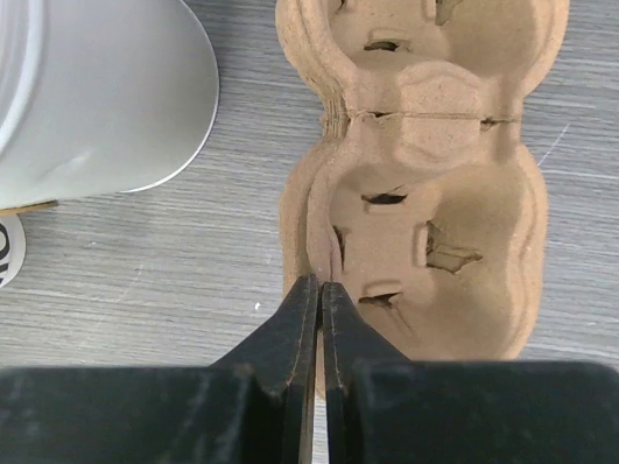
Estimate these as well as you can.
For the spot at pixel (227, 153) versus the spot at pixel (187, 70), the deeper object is the spot at pixel (227, 153).
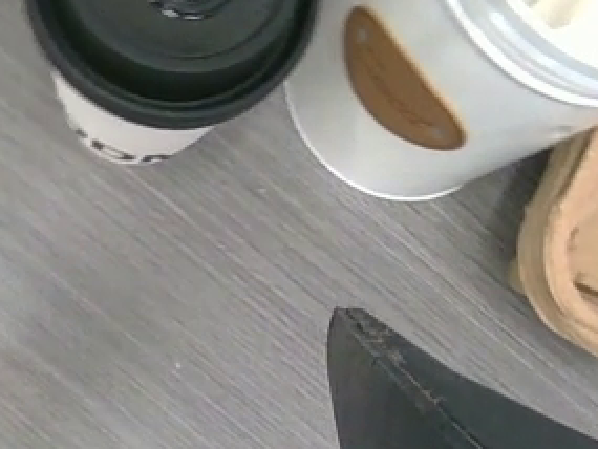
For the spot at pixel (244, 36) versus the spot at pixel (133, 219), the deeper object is the spot at pixel (133, 219).
